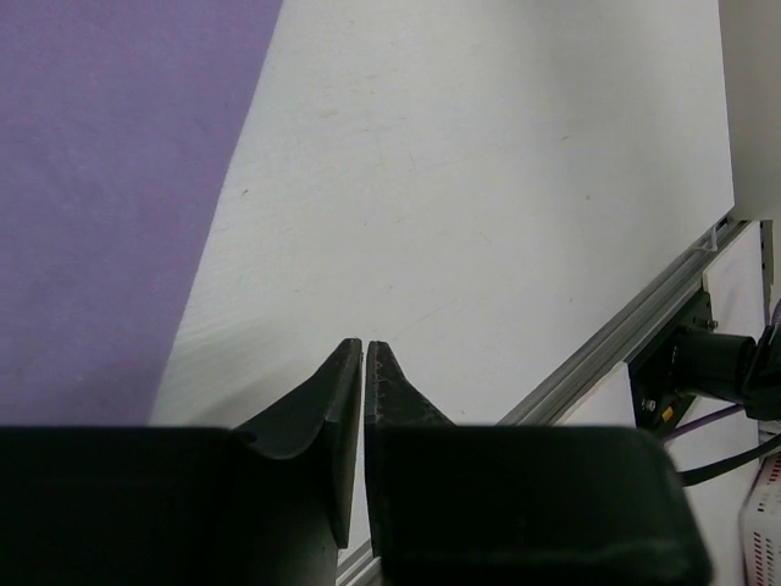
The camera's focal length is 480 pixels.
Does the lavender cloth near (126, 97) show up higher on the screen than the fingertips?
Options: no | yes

yes

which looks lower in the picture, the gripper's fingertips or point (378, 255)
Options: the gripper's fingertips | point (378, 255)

the gripper's fingertips

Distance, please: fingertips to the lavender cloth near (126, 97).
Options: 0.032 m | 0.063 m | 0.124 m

0.124 m

